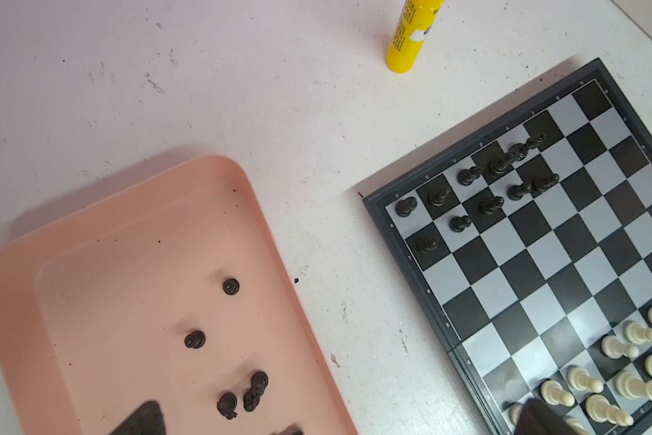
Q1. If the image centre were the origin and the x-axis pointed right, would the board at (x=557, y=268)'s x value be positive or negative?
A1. Positive.

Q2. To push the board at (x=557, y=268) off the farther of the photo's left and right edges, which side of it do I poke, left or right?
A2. Right.

